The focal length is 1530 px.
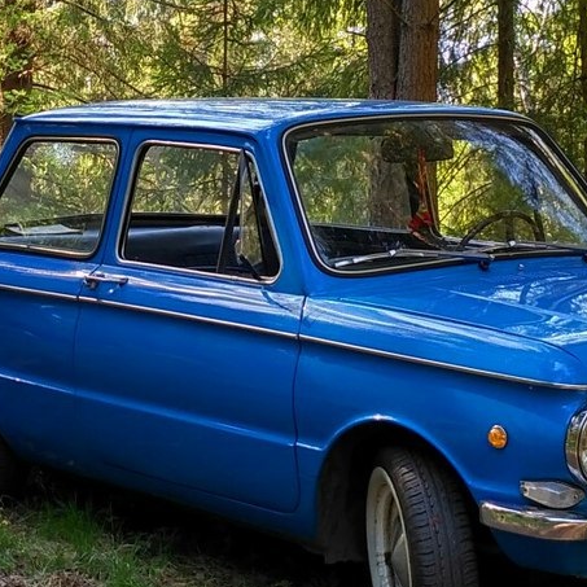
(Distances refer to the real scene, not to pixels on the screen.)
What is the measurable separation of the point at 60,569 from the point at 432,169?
7.39 feet

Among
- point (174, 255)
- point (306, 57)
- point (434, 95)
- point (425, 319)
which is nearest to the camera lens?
point (425, 319)

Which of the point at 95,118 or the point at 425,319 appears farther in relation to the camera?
the point at 95,118

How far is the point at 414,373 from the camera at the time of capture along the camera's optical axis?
16.5ft

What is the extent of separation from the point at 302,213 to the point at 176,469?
1153 mm

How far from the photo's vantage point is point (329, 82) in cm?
1819

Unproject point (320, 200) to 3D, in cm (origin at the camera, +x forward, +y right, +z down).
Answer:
(597, 11, -36)

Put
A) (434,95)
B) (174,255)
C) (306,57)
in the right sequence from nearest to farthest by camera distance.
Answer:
(174,255), (434,95), (306,57)

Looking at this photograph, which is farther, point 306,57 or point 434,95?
point 306,57

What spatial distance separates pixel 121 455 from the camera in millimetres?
6392

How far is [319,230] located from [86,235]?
1.37m

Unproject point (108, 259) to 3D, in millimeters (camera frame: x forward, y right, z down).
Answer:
(6523, -785, -143)

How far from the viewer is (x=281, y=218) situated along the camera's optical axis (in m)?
5.81

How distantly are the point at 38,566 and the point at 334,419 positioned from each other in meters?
1.74

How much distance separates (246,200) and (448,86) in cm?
1176

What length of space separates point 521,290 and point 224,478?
1.37 metres

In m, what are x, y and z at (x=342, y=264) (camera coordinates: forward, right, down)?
(5.67, 0.18, -0.11)

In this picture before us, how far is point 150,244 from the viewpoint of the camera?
661 centimetres

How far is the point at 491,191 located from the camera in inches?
259

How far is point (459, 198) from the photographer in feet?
20.4

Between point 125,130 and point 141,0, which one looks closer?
point 125,130

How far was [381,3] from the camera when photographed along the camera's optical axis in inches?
560

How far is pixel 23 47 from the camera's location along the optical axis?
72.6 feet
